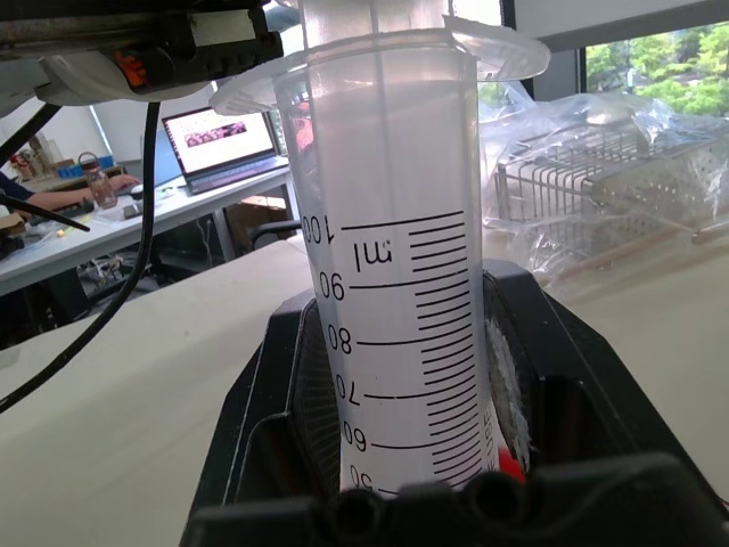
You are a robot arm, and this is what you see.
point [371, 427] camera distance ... 8.3 centimetres
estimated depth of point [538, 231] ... 34.1 centimetres
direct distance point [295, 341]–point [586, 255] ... 29.3 centimetres
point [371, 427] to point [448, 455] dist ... 1.5 centimetres
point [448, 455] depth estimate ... 8.3 centimetres
